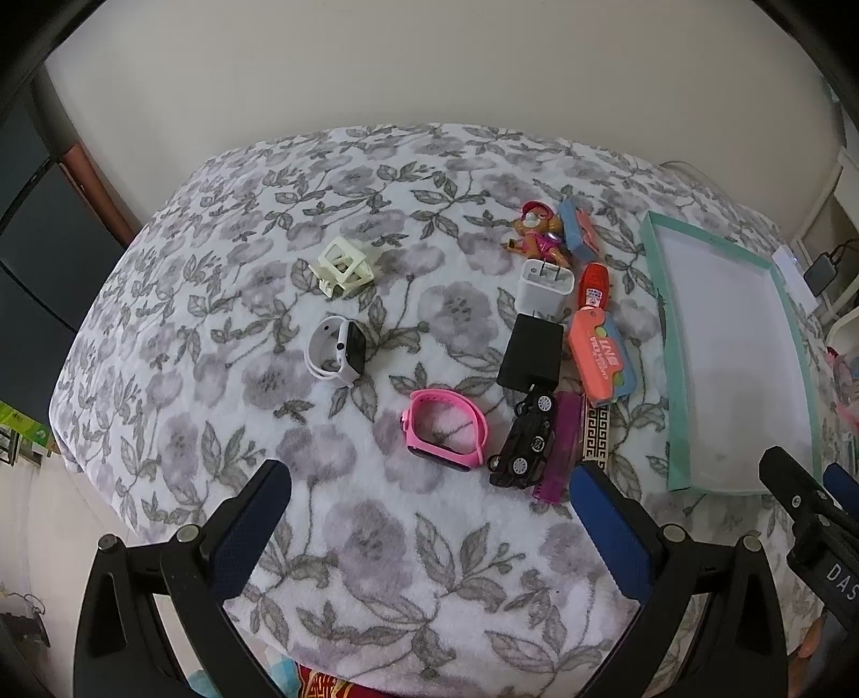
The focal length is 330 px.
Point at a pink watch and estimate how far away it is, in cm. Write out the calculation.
Location: (439, 454)
Endpoints: (403, 413), (486, 440)
Size in pixels = √((486 - 403)² + (440 - 413)²) = 87 px
True size ≈ 6.0 cm
Depth = focal length × true size / size in pixels = 330 × 6.0 / 87 = 22.8 cm
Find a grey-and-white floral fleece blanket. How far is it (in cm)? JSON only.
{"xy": [401, 575], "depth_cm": 19.1}
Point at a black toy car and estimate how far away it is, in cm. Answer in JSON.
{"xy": [520, 464], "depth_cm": 18.8}
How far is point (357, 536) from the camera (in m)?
0.205
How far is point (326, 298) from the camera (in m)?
0.297
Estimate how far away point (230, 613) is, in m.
0.176
